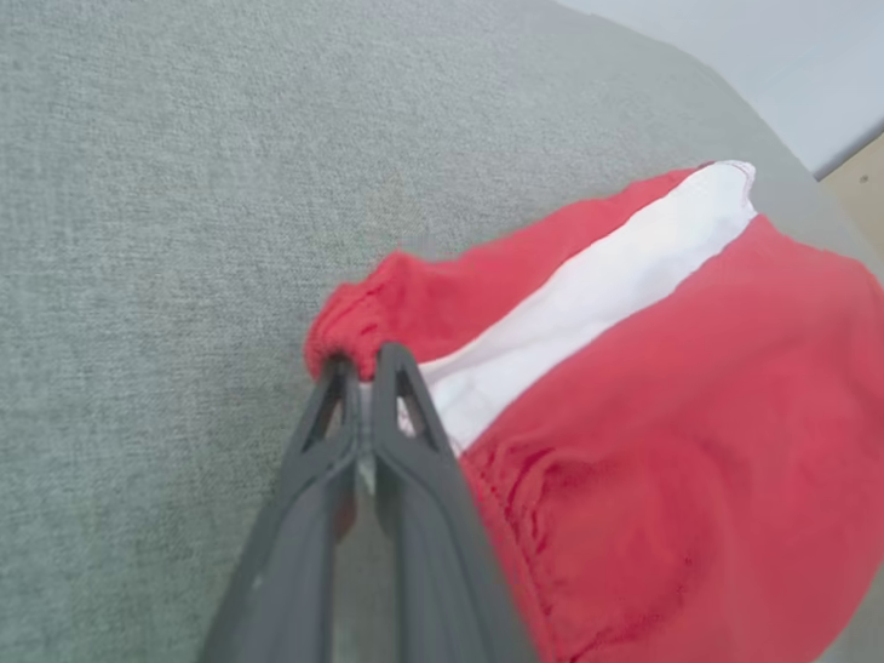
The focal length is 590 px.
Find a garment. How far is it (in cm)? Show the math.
Pixel: (689, 399)
Opposite edges: (524, 229), (824, 647)
Size in pixels = sqrt((824 - 524)^2 + (647 - 229)^2) = 515 px
True size: about 17.4 cm
Depth = focal length * true size / size in pixels = 590 * 17.4 / 515 = 19.9 cm
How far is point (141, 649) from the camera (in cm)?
11.5
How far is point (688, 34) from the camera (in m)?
0.748
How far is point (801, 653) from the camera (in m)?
0.186
